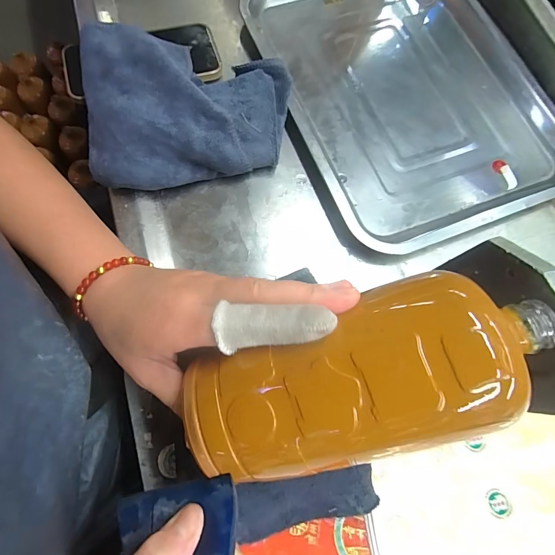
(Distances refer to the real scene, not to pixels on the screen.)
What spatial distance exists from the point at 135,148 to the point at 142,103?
0.137 feet

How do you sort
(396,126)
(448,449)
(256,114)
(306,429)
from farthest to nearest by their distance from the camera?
(396,126) > (256,114) > (448,449) > (306,429)

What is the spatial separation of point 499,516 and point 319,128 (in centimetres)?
36.4

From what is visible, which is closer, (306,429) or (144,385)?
(306,429)

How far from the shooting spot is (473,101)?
390mm

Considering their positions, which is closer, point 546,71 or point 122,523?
point 122,523

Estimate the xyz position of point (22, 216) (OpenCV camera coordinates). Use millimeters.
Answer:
(-176, -42, 219)

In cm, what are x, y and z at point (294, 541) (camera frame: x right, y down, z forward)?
(1.1, 19.0, 24.3)

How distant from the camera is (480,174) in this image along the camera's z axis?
0.362 metres

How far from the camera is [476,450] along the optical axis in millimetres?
274

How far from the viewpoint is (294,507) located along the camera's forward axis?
0.230 metres

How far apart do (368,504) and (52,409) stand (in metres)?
0.214

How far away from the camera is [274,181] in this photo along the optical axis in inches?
13.17

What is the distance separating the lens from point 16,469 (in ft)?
0.515

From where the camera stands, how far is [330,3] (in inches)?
16.24

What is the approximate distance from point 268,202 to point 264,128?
0.069 m

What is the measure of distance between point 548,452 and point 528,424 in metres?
0.023

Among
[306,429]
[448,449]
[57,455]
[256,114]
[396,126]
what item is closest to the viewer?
[306,429]

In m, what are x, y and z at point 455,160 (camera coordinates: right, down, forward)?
(0.183, -0.122, 0.363)

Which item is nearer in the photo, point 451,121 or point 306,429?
point 306,429

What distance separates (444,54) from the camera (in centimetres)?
40.4

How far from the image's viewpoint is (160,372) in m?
0.203

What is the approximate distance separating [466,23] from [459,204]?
240mm
